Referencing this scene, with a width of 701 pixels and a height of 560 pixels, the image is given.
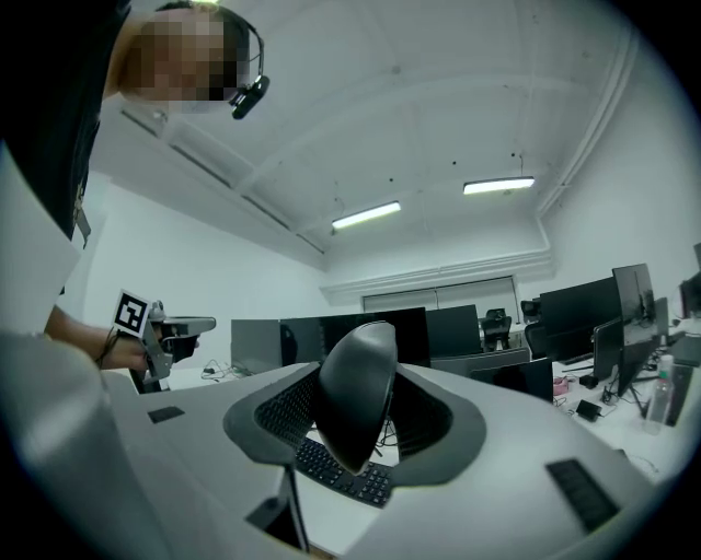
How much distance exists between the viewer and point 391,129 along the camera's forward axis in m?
1.720

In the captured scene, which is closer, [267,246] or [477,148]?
[477,148]

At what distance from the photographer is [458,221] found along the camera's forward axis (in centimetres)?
321.6

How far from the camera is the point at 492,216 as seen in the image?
2.868m

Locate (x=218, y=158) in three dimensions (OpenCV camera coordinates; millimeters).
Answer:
(-2136, -1929, 1830)

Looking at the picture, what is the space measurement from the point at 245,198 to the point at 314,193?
1.298m

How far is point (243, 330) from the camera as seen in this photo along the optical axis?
0.991m

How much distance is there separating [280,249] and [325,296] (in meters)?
1.710

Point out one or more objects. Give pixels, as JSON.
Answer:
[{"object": "black mouse", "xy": [356, 395]}, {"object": "keyboard", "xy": [342, 473]}]

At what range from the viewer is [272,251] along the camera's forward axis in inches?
118.97

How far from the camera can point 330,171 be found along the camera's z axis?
94.19 inches

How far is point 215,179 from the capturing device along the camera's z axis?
198.1cm

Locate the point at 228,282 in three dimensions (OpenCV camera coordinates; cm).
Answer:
(-187.2, 4.9, 214.0)

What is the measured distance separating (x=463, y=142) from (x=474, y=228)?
187.0 cm

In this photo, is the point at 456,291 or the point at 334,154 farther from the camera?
the point at 456,291

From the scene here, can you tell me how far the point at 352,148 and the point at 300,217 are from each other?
192.8cm

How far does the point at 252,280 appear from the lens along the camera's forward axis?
2526 millimetres

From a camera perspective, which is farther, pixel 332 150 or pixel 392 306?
pixel 392 306
